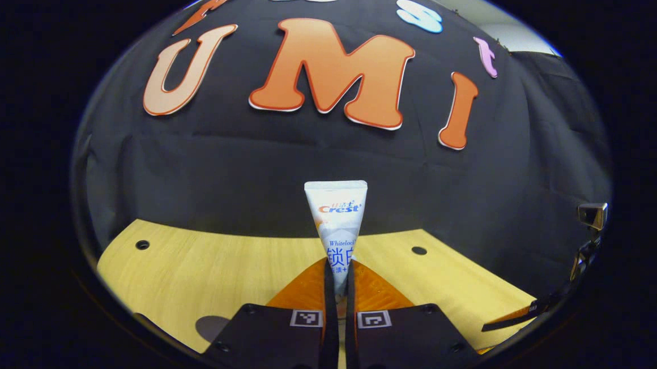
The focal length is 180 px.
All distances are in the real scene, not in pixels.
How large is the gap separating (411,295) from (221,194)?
561mm

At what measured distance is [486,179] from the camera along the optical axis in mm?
578

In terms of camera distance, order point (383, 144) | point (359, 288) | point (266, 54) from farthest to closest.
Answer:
point (383, 144) > point (266, 54) > point (359, 288)

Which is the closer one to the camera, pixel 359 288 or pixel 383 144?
pixel 359 288

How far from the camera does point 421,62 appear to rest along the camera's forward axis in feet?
1.22

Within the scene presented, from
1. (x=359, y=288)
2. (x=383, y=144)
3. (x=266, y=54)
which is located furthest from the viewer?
(x=383, y=144)

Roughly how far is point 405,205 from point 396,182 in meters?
0.11

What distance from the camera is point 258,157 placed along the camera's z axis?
0.41 m

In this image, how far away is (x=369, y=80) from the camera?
14.54 inches

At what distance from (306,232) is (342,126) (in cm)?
35.9

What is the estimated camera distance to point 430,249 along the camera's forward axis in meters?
0.54

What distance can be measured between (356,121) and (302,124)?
13.3cm

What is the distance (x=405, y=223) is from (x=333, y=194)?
59.8 cm

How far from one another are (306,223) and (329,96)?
391mm

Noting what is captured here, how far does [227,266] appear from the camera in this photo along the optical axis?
0.35m

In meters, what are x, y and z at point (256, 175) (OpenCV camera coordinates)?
(-0.178, -0.026, 0.426)

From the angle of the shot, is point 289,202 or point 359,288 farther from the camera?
point 289,202

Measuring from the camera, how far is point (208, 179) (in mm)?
399

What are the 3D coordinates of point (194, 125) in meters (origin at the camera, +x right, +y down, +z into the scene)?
(-0.336, -0.164, 0.337)

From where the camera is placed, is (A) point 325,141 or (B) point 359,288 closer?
(B) point 359,288

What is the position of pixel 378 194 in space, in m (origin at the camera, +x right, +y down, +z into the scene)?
(0.151, 0.034, 0.530)

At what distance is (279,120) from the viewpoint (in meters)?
0.39

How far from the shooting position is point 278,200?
0.47 meters
